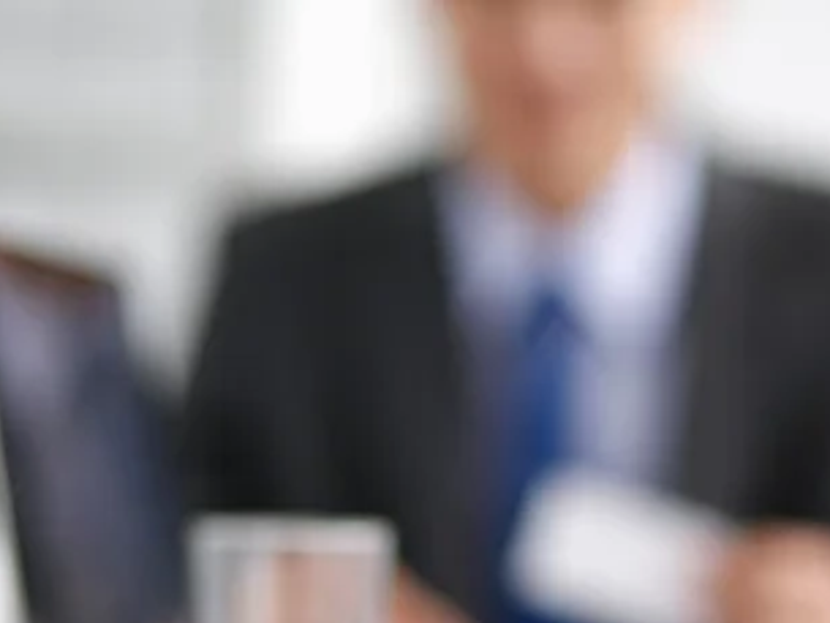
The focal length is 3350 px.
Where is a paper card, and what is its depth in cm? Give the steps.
Pixel: (621, 561)
Edge pixels: (523, 518), (714, 605)
Size in pixels = sqrt((714 - 523)**2 + (605 - 518)**2) = 210 px
True size ~ 9.8 cm
Depth = focal length * true size / size in pixels = 3350 * 9.8 / 210 = 156.3 cm
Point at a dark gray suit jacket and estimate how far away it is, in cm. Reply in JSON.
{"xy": [757, 393], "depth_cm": 201.5}
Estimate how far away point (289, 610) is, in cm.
99.9
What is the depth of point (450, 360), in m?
2.001
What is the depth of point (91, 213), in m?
2.306
